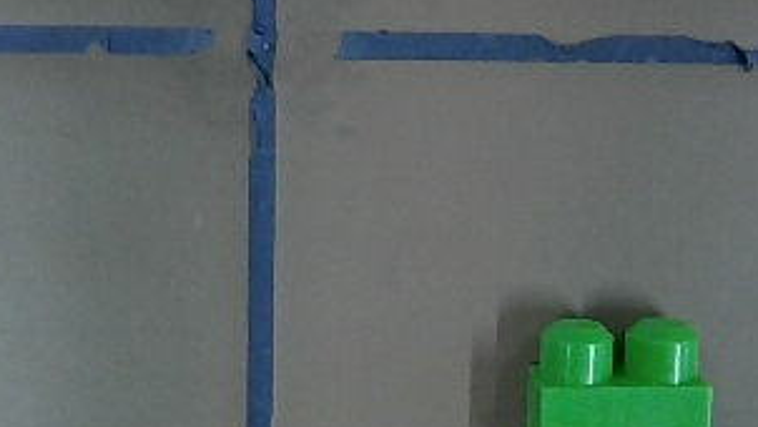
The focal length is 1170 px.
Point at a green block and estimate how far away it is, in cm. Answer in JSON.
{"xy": [601, 420], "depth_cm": 42.8}
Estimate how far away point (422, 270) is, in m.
0.448
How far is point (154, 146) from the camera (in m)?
0.436
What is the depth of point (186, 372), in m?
0.459
